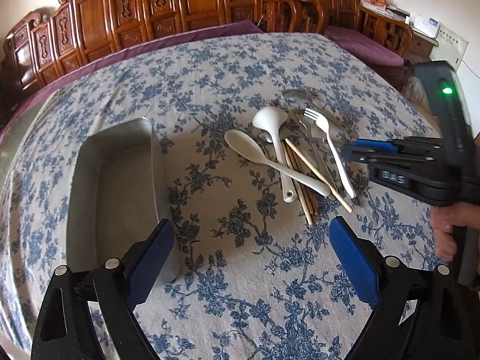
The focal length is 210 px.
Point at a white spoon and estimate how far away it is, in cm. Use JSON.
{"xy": [240, 141], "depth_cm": 27.6}
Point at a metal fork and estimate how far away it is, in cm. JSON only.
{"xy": [317, 117], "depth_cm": 31.1}
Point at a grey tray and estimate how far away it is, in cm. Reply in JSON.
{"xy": [119, 200], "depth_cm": 22.7}
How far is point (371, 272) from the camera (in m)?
0.065
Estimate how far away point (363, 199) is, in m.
0.235
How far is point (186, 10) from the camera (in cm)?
92.3
